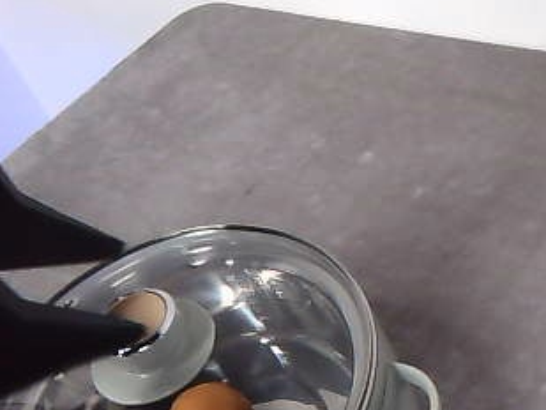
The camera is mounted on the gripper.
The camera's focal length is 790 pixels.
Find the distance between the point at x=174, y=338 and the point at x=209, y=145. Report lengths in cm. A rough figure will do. My estimate is 47 cm.
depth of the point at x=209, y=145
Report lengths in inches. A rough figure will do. Close to 35 in.
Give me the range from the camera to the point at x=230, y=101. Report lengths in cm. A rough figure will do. The point at x=230, y=101 sits about 94 cm away.
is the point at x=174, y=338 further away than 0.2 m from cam yes
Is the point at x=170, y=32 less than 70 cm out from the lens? no
